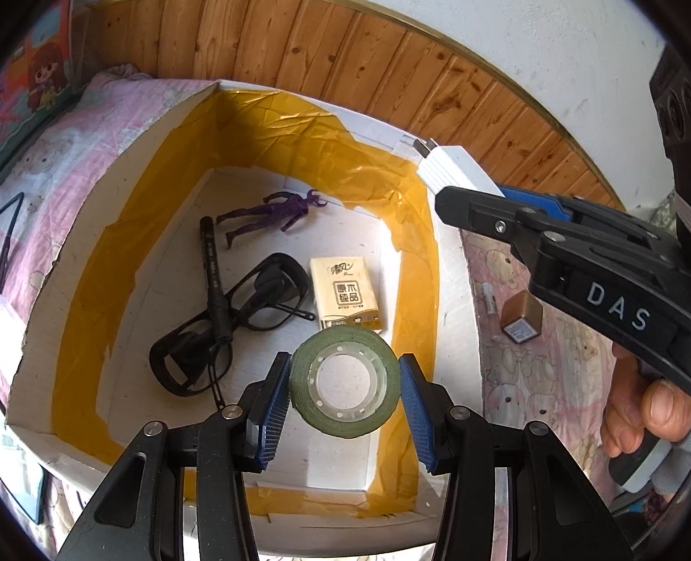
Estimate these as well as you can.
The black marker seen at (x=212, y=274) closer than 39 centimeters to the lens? Yes.
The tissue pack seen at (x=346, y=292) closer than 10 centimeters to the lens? No.
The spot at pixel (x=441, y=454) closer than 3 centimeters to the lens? No.
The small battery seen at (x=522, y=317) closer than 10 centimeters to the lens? No.
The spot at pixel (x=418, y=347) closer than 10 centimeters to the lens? No.
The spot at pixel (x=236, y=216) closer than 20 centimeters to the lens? No.
